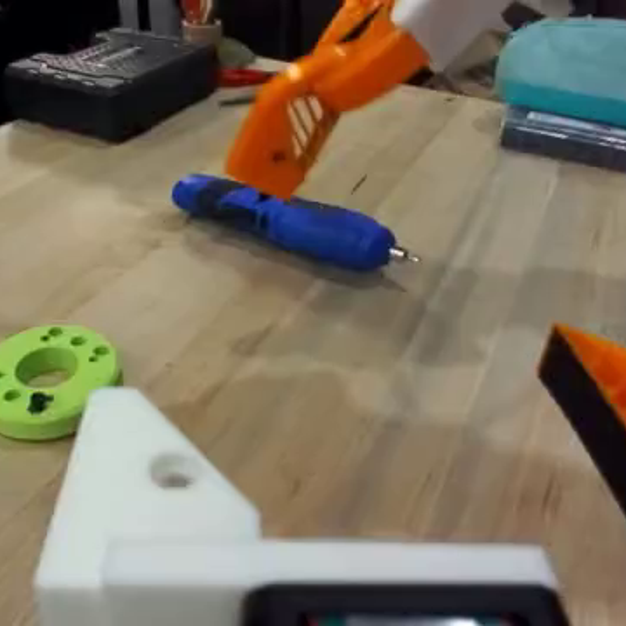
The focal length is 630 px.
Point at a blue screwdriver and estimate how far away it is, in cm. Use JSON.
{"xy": [280, 218], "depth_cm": 52.2}
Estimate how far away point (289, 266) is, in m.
0.53
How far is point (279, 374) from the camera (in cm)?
42.3
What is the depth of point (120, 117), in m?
0.70
